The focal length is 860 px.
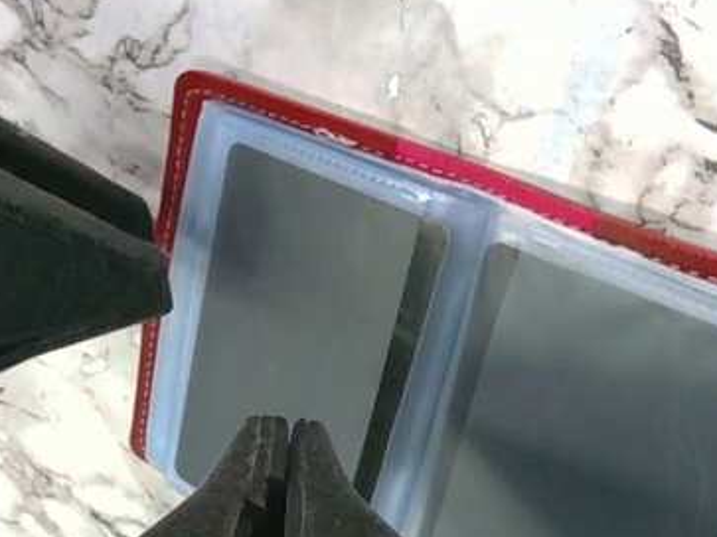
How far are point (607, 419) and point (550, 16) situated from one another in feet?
0.229

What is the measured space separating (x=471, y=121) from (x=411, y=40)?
2.0 centimetres

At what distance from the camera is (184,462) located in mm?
210

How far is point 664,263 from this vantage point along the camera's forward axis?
143mm

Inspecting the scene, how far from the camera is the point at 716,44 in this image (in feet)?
0.454

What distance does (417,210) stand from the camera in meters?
0.164

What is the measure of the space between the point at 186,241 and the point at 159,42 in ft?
0.159

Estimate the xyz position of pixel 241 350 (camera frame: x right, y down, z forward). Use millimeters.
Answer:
(-27, 19, 193)

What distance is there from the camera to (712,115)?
0.459ft

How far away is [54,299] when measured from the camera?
15.2cm

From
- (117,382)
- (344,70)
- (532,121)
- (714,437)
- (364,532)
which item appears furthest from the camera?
(117,382)

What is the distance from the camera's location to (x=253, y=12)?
0.189 meters

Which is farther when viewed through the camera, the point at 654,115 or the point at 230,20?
the point at 230,20

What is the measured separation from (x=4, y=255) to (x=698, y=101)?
11.7 cm

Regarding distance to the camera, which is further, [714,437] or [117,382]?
[117,382]

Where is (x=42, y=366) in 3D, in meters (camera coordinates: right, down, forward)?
(-0.097, 0.030, 0.256)

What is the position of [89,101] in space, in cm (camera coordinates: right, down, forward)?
(-7.0, -4.3, 22.4)

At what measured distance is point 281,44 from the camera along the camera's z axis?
0.609 feet

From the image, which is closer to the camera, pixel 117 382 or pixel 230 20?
pixel 230 20

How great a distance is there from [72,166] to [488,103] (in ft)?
0.279

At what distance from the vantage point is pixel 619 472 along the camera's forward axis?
14.5 cm

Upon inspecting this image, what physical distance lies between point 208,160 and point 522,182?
72mm

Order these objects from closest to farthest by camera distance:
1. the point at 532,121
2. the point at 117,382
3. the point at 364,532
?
the point at 364,532 < the point at 532,121 < the point at 117,382
